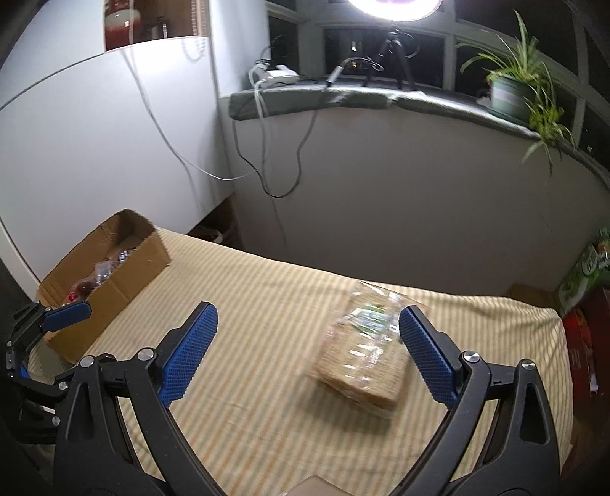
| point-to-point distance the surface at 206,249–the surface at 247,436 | 271 mm |
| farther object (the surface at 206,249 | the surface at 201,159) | The surface at 201,159 |
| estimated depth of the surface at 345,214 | 619 mm |
